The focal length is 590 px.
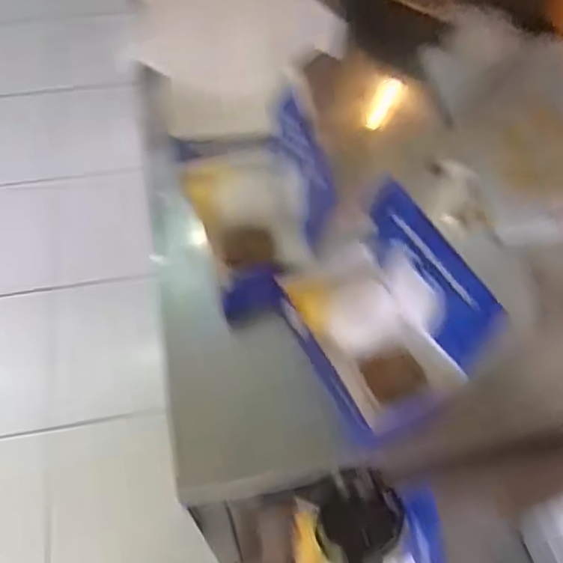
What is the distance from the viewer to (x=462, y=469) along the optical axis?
2.160 feet

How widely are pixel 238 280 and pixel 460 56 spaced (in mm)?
543

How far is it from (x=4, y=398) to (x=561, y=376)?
66.59 inches

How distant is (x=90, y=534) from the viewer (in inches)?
57.93

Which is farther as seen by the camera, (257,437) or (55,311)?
(55,311)

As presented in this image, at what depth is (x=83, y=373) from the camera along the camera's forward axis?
6.287 feet

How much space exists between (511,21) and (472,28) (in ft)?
0.208

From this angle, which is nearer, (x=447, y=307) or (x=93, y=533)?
(x=447, y=307)

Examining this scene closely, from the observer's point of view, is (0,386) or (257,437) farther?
(0,386)

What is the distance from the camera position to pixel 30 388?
1.913 metres

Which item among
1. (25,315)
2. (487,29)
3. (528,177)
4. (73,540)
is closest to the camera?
(528,177)

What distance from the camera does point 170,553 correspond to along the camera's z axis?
1.491m

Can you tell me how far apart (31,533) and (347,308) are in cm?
121.3

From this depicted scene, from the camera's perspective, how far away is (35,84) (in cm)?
213.0

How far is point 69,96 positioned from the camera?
219.0 centimetres

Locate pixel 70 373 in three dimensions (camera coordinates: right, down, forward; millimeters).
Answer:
(-682, 299, 1900)

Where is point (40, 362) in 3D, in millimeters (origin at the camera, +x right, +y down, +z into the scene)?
(-770, 259, 1872)

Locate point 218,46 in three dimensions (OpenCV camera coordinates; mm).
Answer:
(-97, -359, 899)

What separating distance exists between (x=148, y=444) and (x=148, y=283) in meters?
0.496

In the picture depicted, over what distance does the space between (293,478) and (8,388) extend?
5.337ft

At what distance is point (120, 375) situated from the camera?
192.5 cm

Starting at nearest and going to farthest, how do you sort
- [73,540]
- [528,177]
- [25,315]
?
[528,177] → [73,540] → [25,315]

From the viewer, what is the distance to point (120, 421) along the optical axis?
4.866 feet
